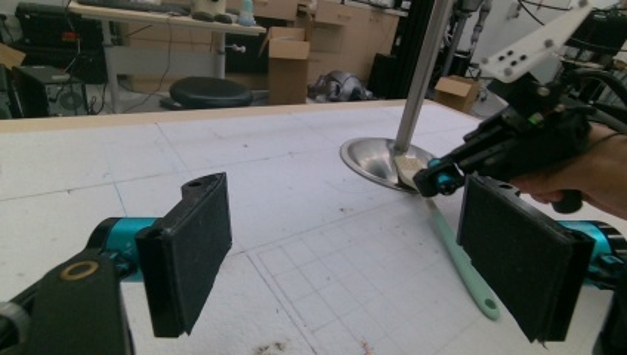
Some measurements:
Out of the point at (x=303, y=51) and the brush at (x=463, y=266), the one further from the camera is the point at (x=303, y=51).
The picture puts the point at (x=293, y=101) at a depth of 245.6 cm.
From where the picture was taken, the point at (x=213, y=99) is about 116.4 cm away.
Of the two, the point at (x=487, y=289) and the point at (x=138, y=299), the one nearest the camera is the point at (x=138, y=299).
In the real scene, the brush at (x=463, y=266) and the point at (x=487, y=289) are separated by 2.3 cm, point to point.
